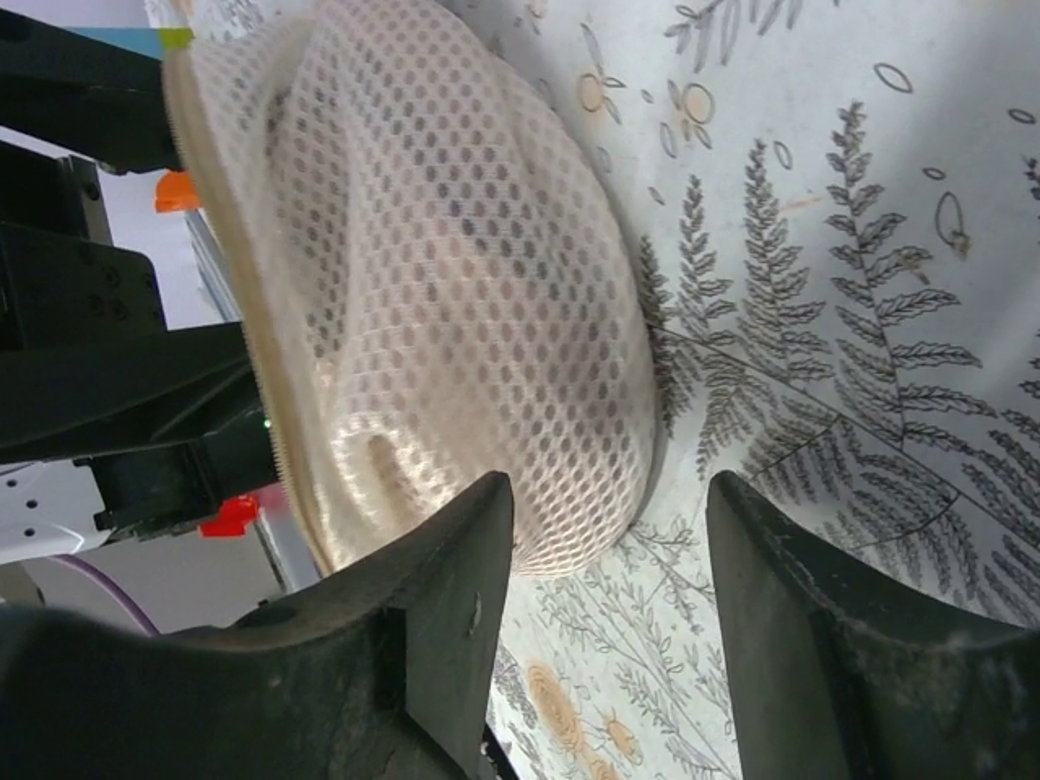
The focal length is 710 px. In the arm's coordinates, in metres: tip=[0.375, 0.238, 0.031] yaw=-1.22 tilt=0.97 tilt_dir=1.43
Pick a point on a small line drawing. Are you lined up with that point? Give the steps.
Small line drawing: pixel (891, 73)
Where the gripper would land if it went straight down: (697, 444)
Error right in the image ≈ 0.036 m
Error up in the image ≈ 0.081 m
Image right, in the arm's axes = (cos(yaw), sin(yaw)) = (cos(-1.22), sin(-1.22)) = (0.344, -0.939)
Image up, in the arm's axes = (-sin(yaw), cos(yaw)) = (0.939, 0.344)
Move = error right · image right + error up · image up = 0.036 · (0.344, -0.939) + 0.081 · (0.939, 0.344) = (0.088, -0.006) m
Goal = tip + move = (0.375, 0.238) + (0.088, -0.006) = (0.463, 0.232) m
Distance to move = √(0.088² + (-0.006)²) = 0.088 m
Lined up (within 0.02 m)? 0.088 ≥ 0.02, so no
